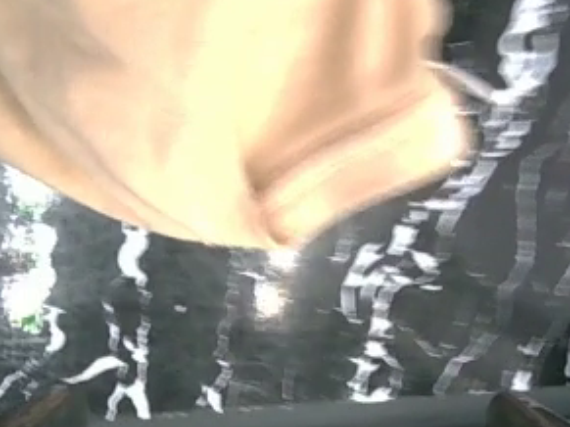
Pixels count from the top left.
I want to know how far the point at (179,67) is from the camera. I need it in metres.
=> 0.215
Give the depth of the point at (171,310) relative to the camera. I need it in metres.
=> 0.305
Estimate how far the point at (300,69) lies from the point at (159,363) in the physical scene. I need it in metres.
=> 0.141
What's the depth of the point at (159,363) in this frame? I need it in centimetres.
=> 31.2
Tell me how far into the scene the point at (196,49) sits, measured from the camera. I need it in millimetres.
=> 213
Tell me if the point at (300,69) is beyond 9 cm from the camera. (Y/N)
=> Y
